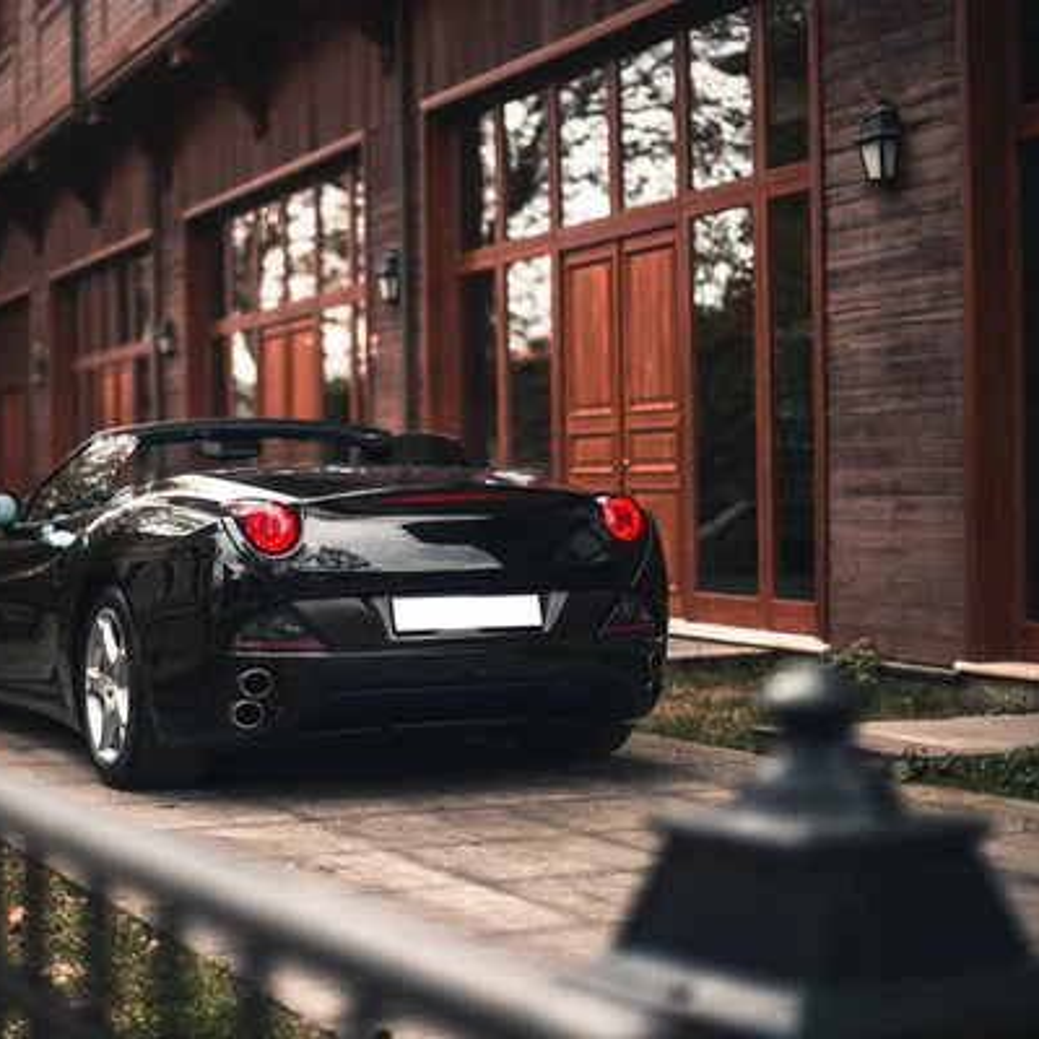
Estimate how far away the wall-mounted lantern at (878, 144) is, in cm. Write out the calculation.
Edges: (883, 98), (873, 185)
Real size: about 39.4 cm
Size in the image = sqrt((883 - 873)^2 + (185 - 98)^2) = 88 px
Focal length: about 2190 px
Distance = focal length * real size / size in the image = 2190 * 39.4 / 88 = 980.5 cm
